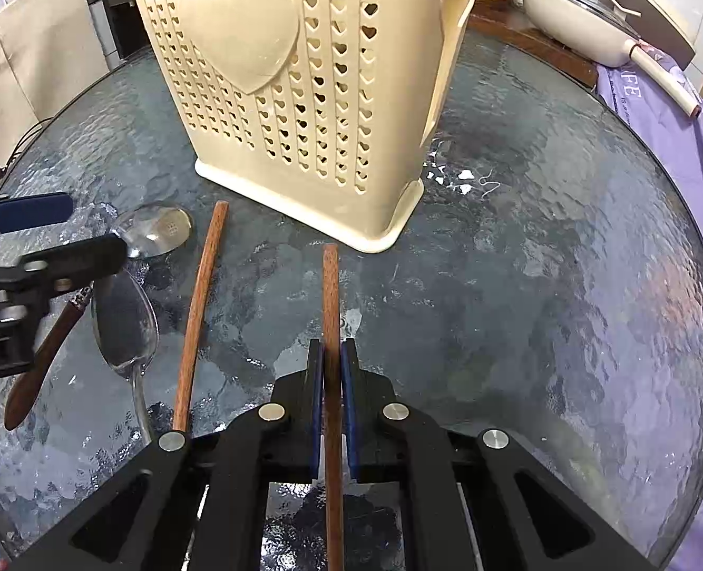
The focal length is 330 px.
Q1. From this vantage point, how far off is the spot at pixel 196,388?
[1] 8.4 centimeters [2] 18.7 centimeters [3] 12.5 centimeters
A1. [3]

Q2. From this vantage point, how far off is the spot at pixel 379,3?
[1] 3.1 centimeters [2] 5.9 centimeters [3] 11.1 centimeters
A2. [2]

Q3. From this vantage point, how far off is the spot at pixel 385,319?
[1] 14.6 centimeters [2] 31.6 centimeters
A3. [1]

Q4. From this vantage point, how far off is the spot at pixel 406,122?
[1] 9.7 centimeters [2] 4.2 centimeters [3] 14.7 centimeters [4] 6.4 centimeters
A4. [1]

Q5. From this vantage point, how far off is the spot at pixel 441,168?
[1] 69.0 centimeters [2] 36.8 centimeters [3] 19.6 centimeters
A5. [3]

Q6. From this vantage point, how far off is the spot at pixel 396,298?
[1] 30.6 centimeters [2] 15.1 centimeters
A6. [2]

